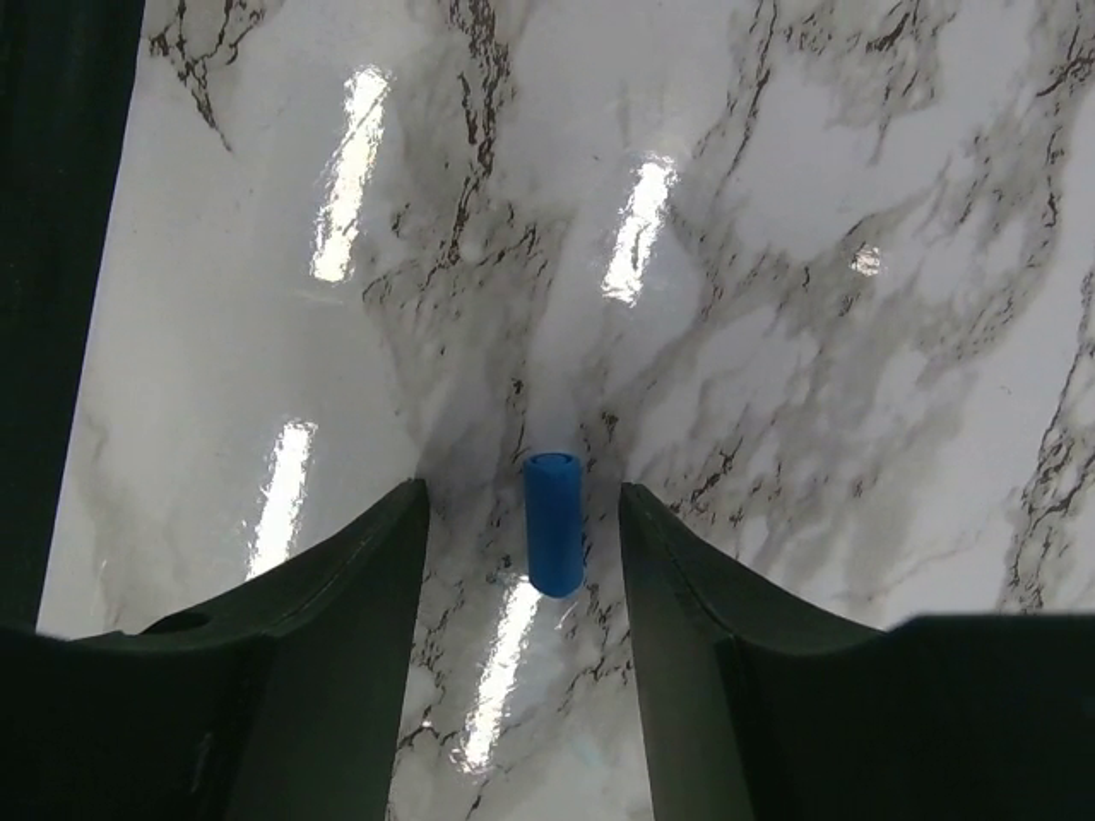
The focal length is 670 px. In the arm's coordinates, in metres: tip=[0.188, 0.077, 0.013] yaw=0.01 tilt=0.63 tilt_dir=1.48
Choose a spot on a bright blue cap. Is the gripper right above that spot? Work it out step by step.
Bright blue cap: pixel (553, 522)
Going straight down, the gripper lands at: (523, 503)
Offset right in the image ≈ 0.006 m
Offset up in the image ≈ -0.004 m
Image right, in the arm's axes = (cos(yaw), sin(yaw)) = (cos(0.01), sin(0.01)) = (1.000, 0.010)
Image up, in the arm's axes = (-sin(yaw), cos(yaw)) = (-0.010, 1.000)
Move = offset right × image right + offset up × image up = 0.006 × (1.000, 0.010) + (-0.004) × (-0.010, 1.000) = (0.006, -0.004) m
New position = tip + move = (0.188, 0.077) + (0.006, -0.004) = (0.194, 0.073) m
Distance to move = √(0.006² + (-0.004)²) = 0.007 m
Lined up (within 0.02 m)? 0.007 < 0.02, so yes
